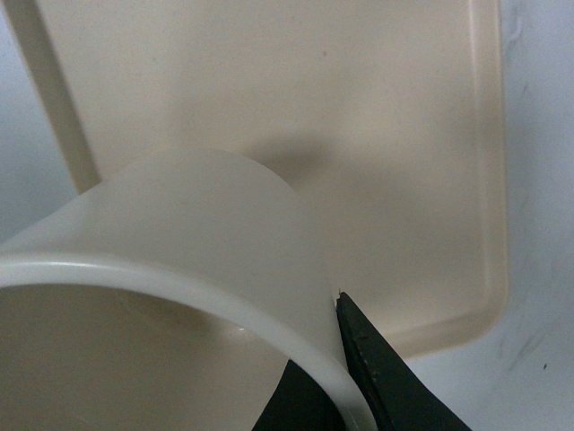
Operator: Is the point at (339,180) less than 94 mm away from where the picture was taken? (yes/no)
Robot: no
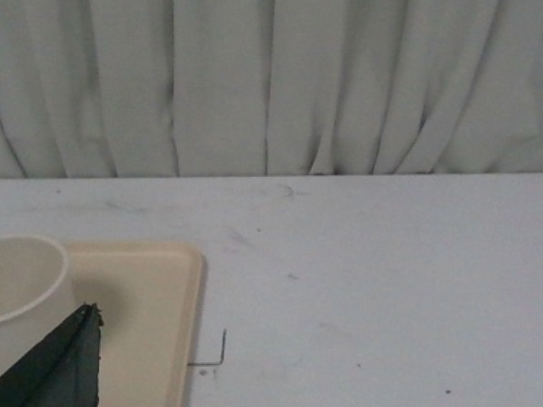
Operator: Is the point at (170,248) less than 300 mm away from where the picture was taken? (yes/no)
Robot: no
